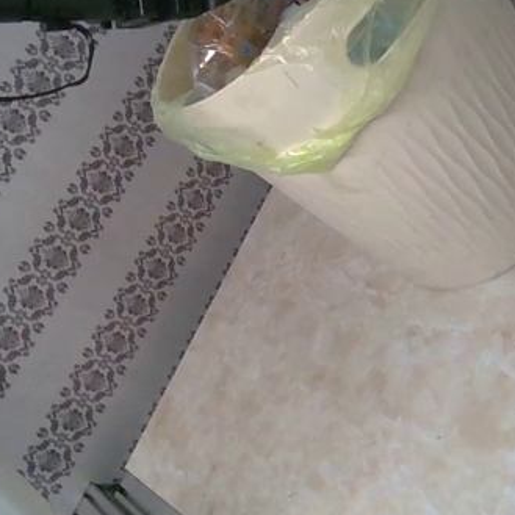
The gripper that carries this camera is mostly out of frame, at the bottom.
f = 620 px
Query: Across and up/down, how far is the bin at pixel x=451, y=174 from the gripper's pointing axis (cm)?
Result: 12.9 cm right, 6.0 cm down.
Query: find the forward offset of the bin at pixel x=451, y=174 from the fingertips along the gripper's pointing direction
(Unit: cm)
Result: 36.6 cm.
